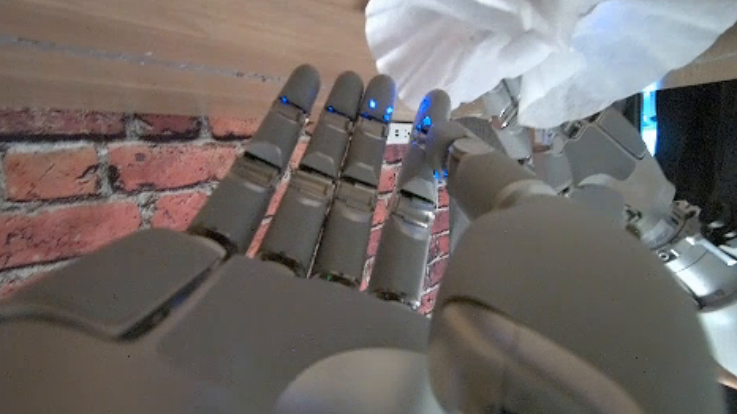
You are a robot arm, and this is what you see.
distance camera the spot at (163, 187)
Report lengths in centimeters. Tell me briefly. In camera coordinates, the spot at (163, 187) has a depth of 50.2 cm.
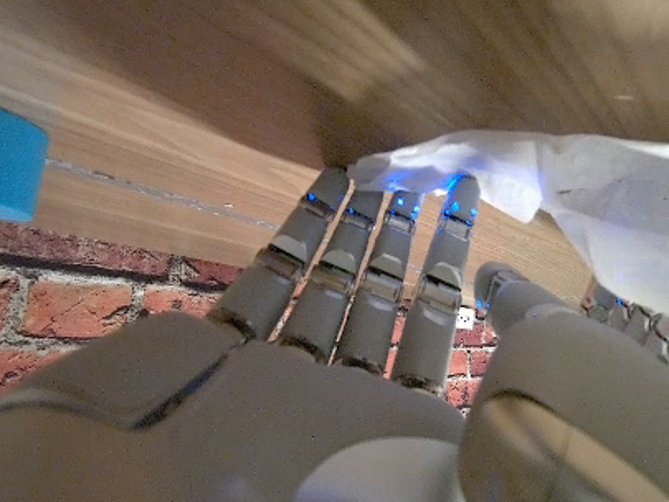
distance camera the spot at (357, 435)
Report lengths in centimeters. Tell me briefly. In camera coordinates, the spot at (357, 435) has a depth of 6.0 cm.
